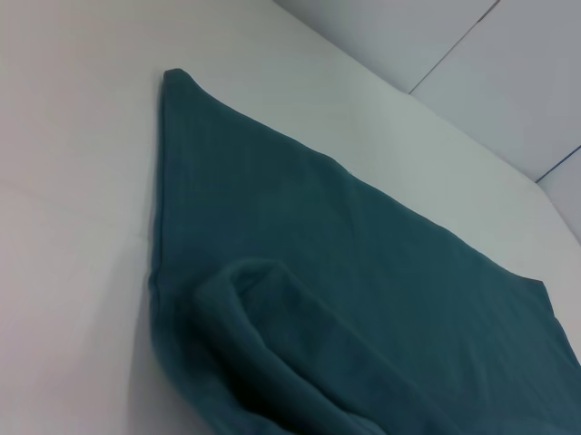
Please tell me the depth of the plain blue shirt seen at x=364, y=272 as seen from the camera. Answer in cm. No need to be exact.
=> About 45 centimeters.
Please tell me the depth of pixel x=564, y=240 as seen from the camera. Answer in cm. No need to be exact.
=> About 94 centimeters.
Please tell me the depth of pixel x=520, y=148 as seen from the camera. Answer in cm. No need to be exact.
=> About 104 centimeters.
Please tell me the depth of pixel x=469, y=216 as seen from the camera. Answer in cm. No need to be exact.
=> About 71 centimeters.
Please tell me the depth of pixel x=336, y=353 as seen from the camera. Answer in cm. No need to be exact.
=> About 36 centimeters.
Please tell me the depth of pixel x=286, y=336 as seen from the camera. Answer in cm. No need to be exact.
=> About 34 centimeters.
